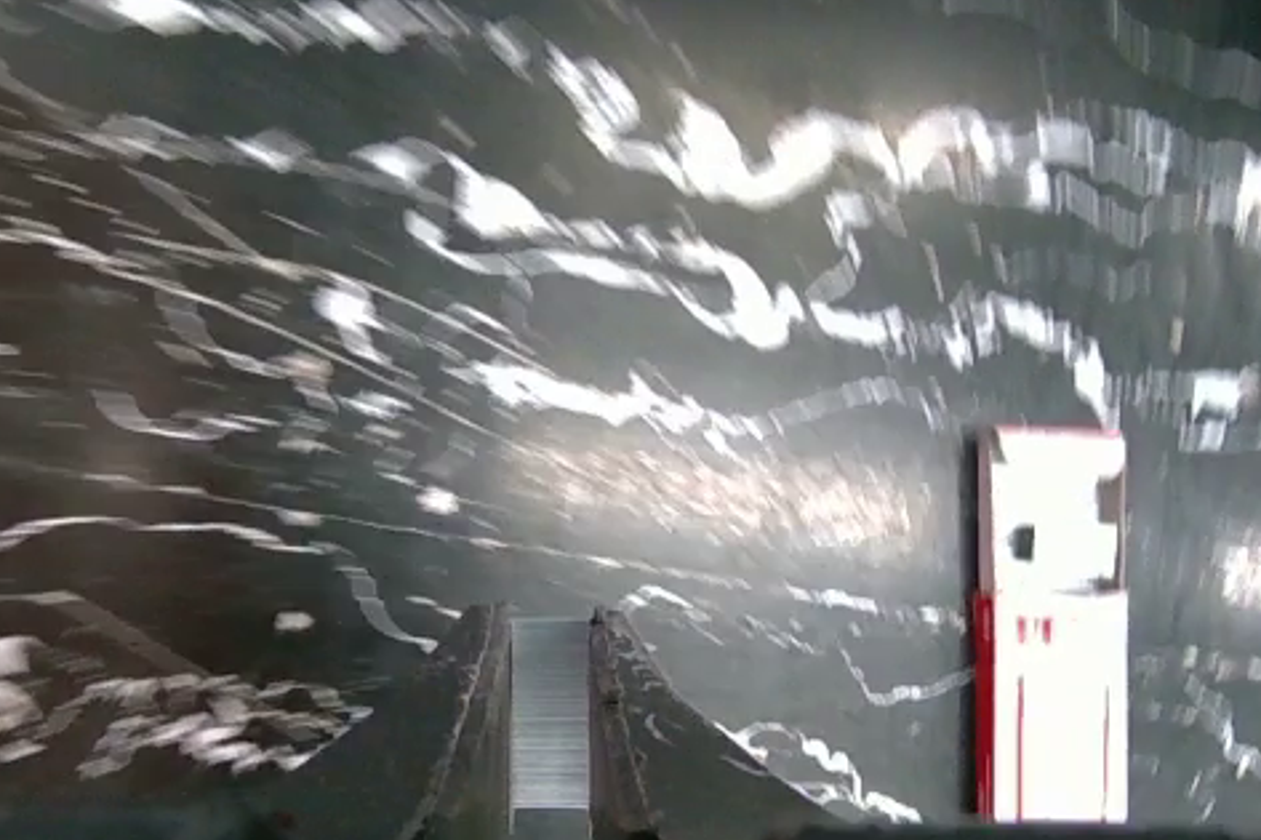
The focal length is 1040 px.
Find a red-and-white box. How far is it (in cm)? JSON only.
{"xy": [1049, 601], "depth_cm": 28.1}
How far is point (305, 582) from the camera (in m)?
0.270
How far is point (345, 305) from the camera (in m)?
0.273
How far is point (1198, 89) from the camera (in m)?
0.304
